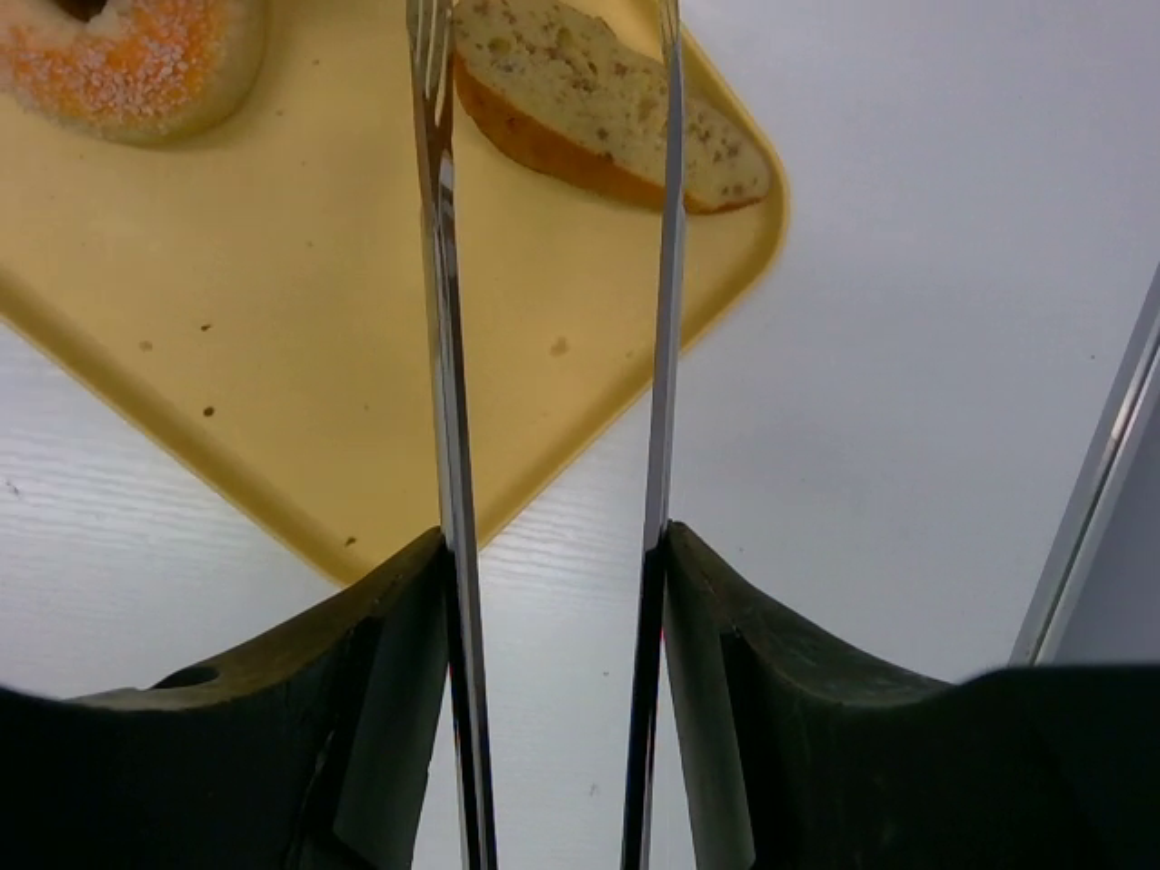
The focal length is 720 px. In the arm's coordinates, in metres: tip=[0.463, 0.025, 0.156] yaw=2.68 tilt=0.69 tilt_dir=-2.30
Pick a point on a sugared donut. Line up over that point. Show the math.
Sugared donut: pixel (125, 55)
Spot straight below the gripper: (498, 423)
Gap right in the image: about -0.099 m
Gap up in the image: about 0.112 m
Image right, in the arm's axes = (cos(yaw), sin(yaw)) = (cos(2.68), sin(2.68)) = (-0.895, 0.445)
Image up, in the arm's axes = (-sin(yaw), cos(yaw)) = (-0.445, -0.895)
Move = gap right * image right + gap up * image up = -0.099 * (-0.895, 0.445) + 0.112 * (-0.445, -0.895) = (0.039, -0.144) m
Goal = tip + move = (0.463, 0.025) + (0.039, -0.144) = (0.502, -0.119) m
Length of the move = sqrt(0.039^2 + (-0.144)^2) = 0.149 m
Already lined up (within 0.02 m)? 0.149 >= 0.02, so no
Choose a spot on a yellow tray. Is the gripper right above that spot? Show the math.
Yellow tray: pixel (327, 327)
Spot straight below the gripper: (498, 423)
Gap right in the image: about -0.059 m
Gap up in the image: about 0.037 m
Image right, in the arm's axes = (cos(yaw), sin(yaw)) = (cos(2.68), sin(2.68)) = (-0.895, 0.445)
Image up, in the arm's axes = (-sin(yaw), cos(yaw)) = (-0.445, -0.895)
Move = gap right * image right + gap up * image up = -0.059 * (-0.895, 0.445) + 0.037 * (-0.445, -0.895) = (0.036, -0.059) m
Goal = tip + move = (0.463, 0.025) + (0.036, -0.059) = (0.499, -0.034) m
Length of the move = sqrt(0.036^2 + (-0.059)^2) = 0.069 m
Lined up (within 0.02 m)? 0.069 >= 0.02, so no
